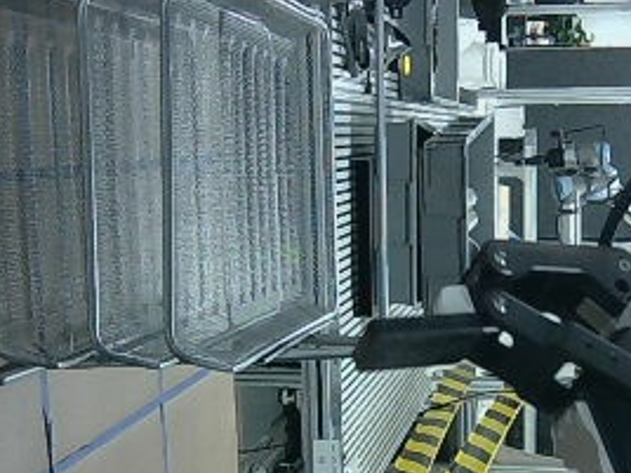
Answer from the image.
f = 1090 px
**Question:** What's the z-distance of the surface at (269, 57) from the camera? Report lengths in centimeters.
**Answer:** That's 93.3 cm.

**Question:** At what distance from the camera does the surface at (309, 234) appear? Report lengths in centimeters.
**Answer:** Approximately 99.1 cm.

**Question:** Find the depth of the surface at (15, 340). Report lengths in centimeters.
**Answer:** 78.5 cm from the camera.

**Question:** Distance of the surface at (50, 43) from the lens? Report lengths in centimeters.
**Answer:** Depth: 78.8 cm.

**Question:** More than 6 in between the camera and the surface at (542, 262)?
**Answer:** yes

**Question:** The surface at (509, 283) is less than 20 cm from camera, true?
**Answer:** no

